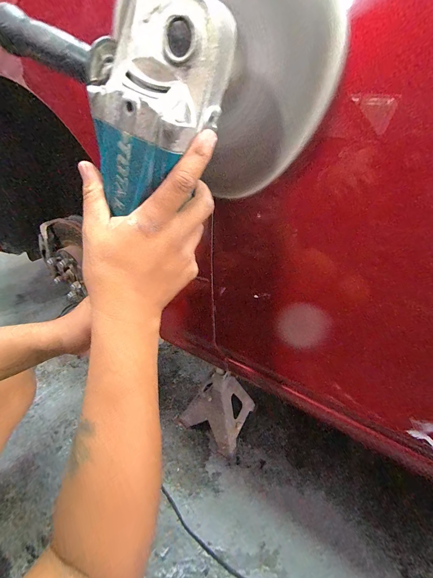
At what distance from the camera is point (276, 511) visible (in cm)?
64.4

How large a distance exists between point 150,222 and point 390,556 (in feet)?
2.858

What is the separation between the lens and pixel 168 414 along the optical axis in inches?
31.77

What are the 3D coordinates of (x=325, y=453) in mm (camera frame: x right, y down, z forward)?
(310, 468, 752)

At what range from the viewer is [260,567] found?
21.99 inches

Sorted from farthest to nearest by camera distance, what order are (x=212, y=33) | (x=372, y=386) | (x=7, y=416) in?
(x=7, y=416)
(x=372, y=386)
(x=212, y=33)

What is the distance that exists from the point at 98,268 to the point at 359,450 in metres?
0.882

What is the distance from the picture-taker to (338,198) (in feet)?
1.298

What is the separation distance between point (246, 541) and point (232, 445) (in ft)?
0.667

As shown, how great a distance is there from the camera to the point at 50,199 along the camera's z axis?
93.0 centimetres

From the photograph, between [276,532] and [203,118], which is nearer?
[203,118]

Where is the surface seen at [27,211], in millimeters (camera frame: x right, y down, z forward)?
(-655, -269, 918)

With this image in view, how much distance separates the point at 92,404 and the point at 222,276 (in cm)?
31.8

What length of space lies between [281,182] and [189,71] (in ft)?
0.798

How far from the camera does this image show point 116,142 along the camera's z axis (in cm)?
20.8

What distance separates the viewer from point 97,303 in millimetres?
229

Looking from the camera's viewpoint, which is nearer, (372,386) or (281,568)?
(372,386)

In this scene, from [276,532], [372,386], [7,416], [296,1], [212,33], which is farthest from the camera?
[276,532]

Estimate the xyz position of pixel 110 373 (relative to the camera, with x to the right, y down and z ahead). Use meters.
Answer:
(-0.092, 0.073, 0.230)

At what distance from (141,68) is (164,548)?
817mm

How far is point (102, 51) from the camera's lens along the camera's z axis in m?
0.215

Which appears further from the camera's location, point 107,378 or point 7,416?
point 7,416

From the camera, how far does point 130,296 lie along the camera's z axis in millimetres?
230
